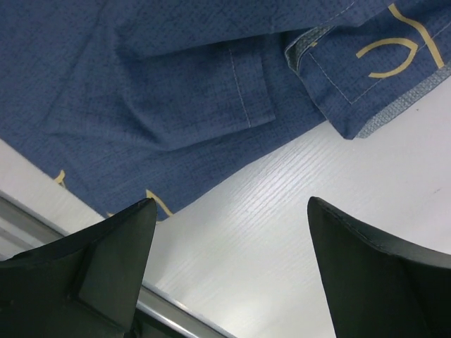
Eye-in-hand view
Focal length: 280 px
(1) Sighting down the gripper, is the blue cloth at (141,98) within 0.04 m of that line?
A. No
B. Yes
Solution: A
